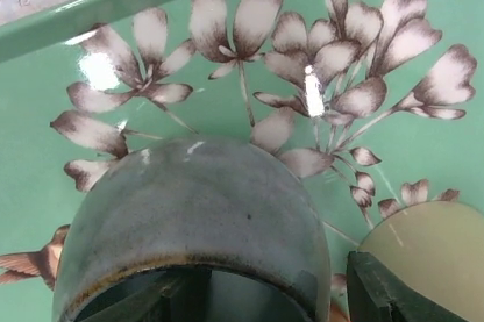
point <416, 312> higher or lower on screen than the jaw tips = lower
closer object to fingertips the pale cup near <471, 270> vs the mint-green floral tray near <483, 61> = pale cup
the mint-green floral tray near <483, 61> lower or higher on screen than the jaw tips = higher
